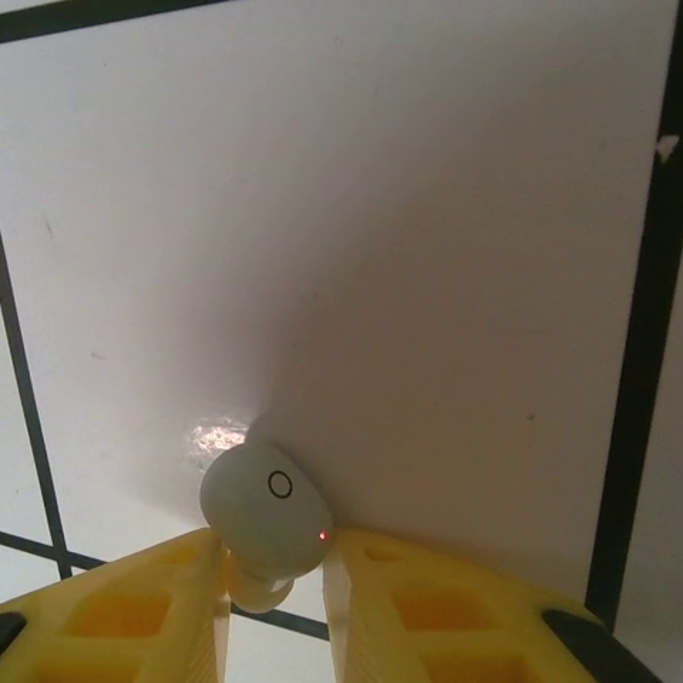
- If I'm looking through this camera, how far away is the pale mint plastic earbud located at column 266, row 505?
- roughly 8.5 centimeters
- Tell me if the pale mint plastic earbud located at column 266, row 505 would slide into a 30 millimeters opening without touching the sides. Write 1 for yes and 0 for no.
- 1
